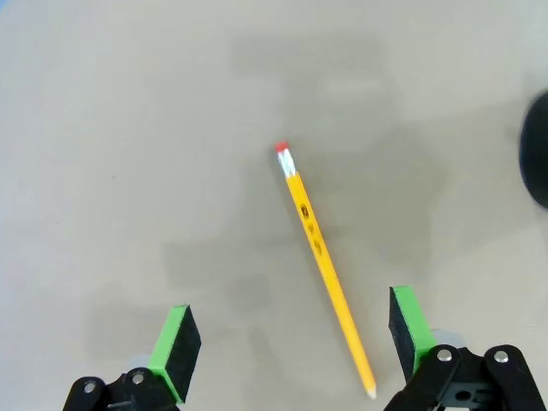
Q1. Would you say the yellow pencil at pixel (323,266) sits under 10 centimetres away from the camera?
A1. No.

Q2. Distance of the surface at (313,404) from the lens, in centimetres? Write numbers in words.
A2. Twenty-three centimetres.

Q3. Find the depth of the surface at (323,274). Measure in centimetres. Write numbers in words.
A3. Twenty centimetres.

